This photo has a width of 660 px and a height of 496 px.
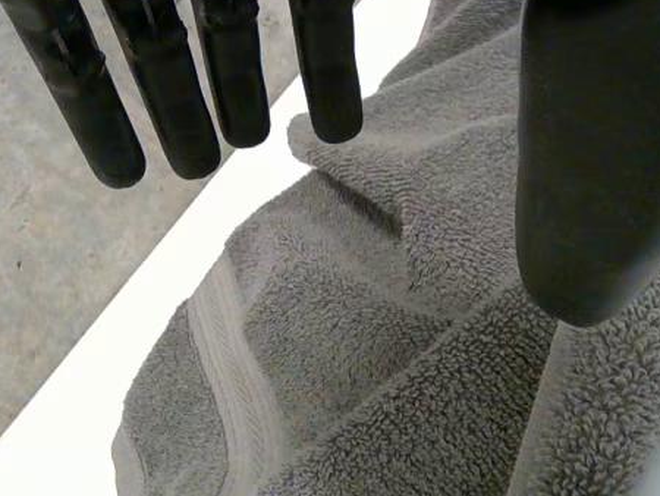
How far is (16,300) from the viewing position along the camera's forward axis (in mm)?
594

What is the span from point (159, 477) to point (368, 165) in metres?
0.185

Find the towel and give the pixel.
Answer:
(405, 370)

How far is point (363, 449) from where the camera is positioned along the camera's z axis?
18.0 centimetres

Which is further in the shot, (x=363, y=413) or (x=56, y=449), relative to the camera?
(x=56, y=449)

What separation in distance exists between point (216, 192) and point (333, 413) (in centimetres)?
46.3

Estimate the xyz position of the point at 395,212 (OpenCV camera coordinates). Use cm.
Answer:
(3.0, -1.6, 26.4)

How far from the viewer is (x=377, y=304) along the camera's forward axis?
0.230m

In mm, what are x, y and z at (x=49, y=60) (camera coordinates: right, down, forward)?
(-58, -39, 117)

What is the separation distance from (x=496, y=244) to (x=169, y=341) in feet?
0.638

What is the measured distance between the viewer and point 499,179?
0.247 meters

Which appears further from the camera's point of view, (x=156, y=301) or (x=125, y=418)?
(x=156, y=301)

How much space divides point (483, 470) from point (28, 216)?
57.3 cm

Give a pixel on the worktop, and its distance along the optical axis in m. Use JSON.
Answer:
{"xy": [40, 471], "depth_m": 0.445}

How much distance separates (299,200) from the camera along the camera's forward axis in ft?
1.125

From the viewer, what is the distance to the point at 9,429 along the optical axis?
0.579 metres

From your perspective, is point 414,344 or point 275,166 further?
point 275,166

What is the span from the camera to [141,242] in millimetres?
661

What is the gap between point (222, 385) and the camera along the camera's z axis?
0.920ft
